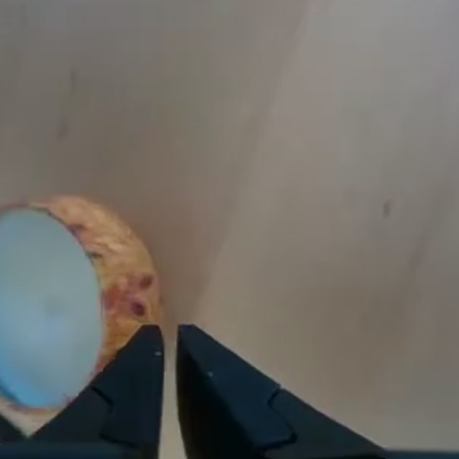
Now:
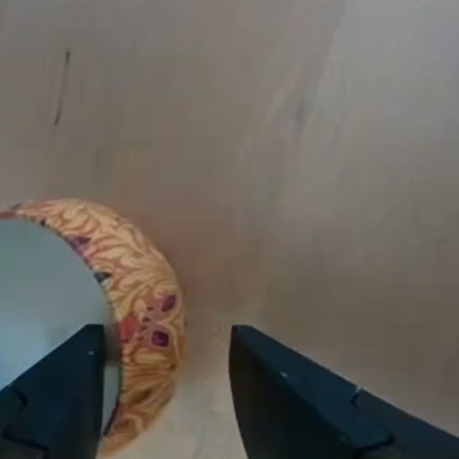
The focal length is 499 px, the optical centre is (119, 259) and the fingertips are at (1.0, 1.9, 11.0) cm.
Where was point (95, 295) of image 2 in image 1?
[87, 271]
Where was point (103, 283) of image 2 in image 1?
[94, 262]
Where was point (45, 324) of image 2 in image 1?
[46, 296]
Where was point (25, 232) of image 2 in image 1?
[34, 220]
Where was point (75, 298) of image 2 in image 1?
[71, 274]
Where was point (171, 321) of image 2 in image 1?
[147, 296]
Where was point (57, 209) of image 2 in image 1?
[61, 203]
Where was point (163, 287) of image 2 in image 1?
[142, 268]
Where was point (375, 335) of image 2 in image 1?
[302, 312]
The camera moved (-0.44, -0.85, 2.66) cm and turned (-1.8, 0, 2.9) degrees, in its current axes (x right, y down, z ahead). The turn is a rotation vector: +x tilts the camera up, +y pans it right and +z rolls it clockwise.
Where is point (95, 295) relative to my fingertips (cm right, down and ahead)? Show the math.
In image 1: (87, 271)
Lens distortion: small
Corrected for the turn = (87, 271) rotated by (1.8, 0, -2.9) degrees = (87, 257)
Shift in y = 257 - 295 = -38 px
Pixels from centre = 257 - 259 = -2 px
Depth = (focal length * move down - pixels from centre * move ahead) / shift = (499 * (-0.85) - (-2) * 2.66) / (-38) = (-424.15 - (-5.32)) / (-38) = -418.83 / (-38) = 11.0 cm
Right of the camera = (x - centre x) * depth / focal length = (95 - 119) * 11.0 / 499 = -0.5 cm
Down from the camera = (y - centre y) * depth / focal length = (295 - 259) * 11.0 / 499 = 0.8 cm
From the fingertips = (right, down, depth) - fingertips = (-0.5, 0.8, 11.0) - (1.0, 1.9, 11.0) = (-1.5, -1.1, 0.0) cm
If I closed now, would that point be between the fingertips? maybe
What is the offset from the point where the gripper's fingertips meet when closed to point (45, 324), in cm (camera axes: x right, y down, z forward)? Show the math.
In image 1: (46, 296)
Lens distortion: small
Corrected for the turn = (46, 296) rotated by (1.8, 0, -2.9) degrees = (48, 284)
Shift in y = 284 - 324 = -40 px
Pixels from centre = 284 - 259 = 25 px
Depth = (focal length * move down - pixels from centre * move ahead) / shift = (499 * (-0.85) - 25 * 2.66) / (-40) = (-424.15 - 66.5) / (-40) = -490.65 / (-40) = 12.3 cm
Right of the camera = (x - centre x) * depth / focal length = (45 - 119) * 12.3 / 499 = -1.8 cm
Down from the camera = (y - centre y) * depth / focal length = (324 - 259) * 12.3 / 499 = 1.6 cm
From the fingertips = (right, down, depth) - fingertips = (-1.8, 1.6, 12.3) - (1.0, 1.9, 11.0) = (-2.8, -0.3, 1.3) cm
If I closed now, would that point be between the fingertips? maybe
